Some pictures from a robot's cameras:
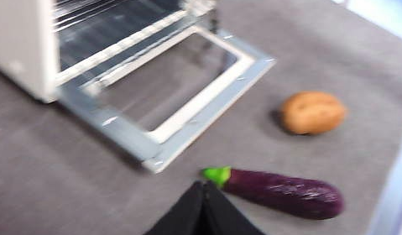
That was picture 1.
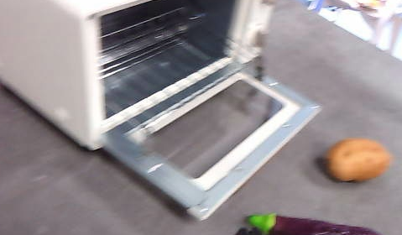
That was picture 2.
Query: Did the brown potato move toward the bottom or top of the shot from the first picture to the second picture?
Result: bottom
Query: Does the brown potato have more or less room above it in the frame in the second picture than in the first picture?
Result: more
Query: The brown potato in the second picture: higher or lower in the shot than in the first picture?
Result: lower
